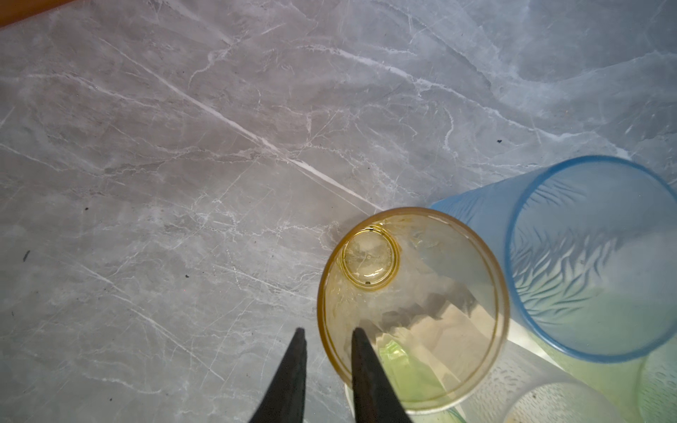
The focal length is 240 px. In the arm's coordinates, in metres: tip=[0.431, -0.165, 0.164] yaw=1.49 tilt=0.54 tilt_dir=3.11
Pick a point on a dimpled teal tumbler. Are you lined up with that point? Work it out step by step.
Dimpled teal tumbler: at (574, 224)
Where the gripper would land: (328, 331)
Error right in the image ≈ 0.147 m
Error up in the image ≈ 0.045 m
Image right, in the arm's axes = (cos(yaw), sin(yaw)) = (cos(1.49), sin(1.49)) = (0.081, 0.997)
Image up, in the arm's axes = (-sin(yaw), cos(yaw)) = (-0.997, 0.081)
Move = error right * image right + error up * image up = 0.147 * (0.081, 0.997) + 0.045 * (-0.997, 0.081) = (-0.033, 0.150) m
Target = tip + move = (0.431, -0.165) + (-0.033, 0.150) = (0.398, -0.015) m
Length of the move = sqrt((-0.033)^2 + 0.150^2) = 0.154 m
Lined up (within 0.02 m)? 0.154 >= 0.02, so no
